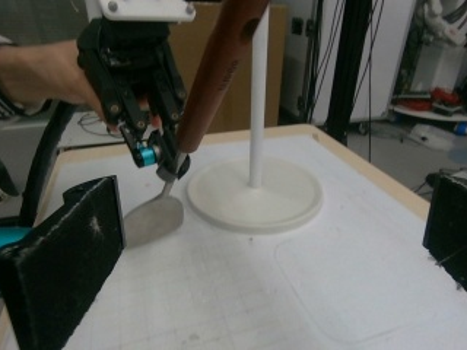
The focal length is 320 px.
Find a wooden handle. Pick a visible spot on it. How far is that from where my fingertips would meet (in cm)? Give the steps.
Where the fingertips would meet: pixel (265, 192), depth ≈ 11.2 cm
Wooden handle: pixel (226, 47), depth ≈ 14.0 cm
Forward = object depth - fingertip depth = 14.0 - 11.2 = 2.8 cm
Right of the fingertips ≈ -1.5 cm
Down from the fingertips ≈ -6.3 cm
Distance = √(forward² + right² + down²) = √(2.8² + (-1.5)² + (-6.3)²) = 7.1 cm
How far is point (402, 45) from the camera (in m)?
2.184
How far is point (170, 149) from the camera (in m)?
0.246
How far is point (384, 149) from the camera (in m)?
2.230
